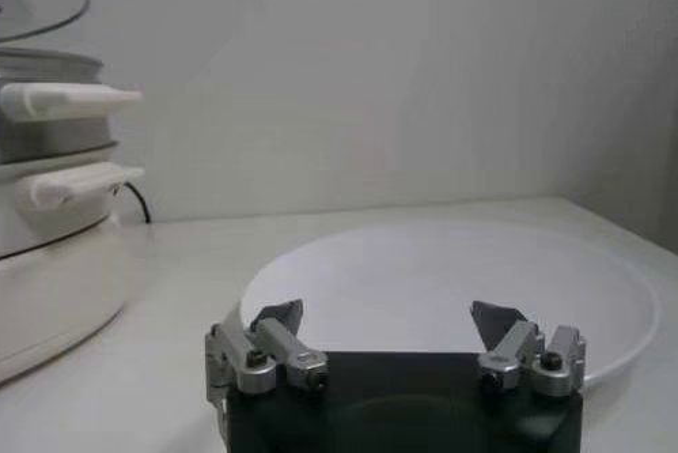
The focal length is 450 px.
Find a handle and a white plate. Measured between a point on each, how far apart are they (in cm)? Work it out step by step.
Handle: pixel (31, 101), depth ≈ 27.4 cm
White plate: pixel (387, 282), depth ≈ 42.4 cm
Difference in the image plane ≈ 26.7 cm
Depth difference = 42.4 - 27.4 = 15.0 cm
Distance = √(difference in the image plane² + depth difference²) = √(26.7² + 15.0²) = 30.6 cm
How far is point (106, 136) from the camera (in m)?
0.371
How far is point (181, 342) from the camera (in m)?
0.348
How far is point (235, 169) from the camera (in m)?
0.698
